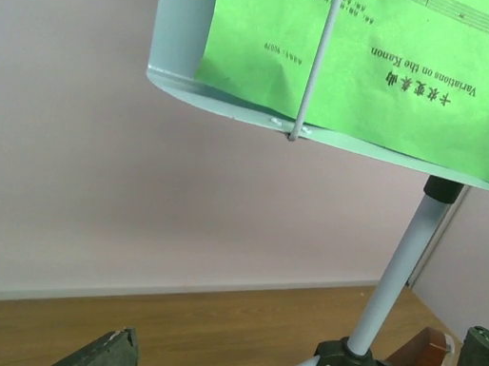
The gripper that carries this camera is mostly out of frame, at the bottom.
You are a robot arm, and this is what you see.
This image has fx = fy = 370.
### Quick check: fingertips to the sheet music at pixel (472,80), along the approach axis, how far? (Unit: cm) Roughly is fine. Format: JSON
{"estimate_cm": 12}

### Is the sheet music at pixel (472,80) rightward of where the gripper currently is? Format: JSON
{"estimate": true}

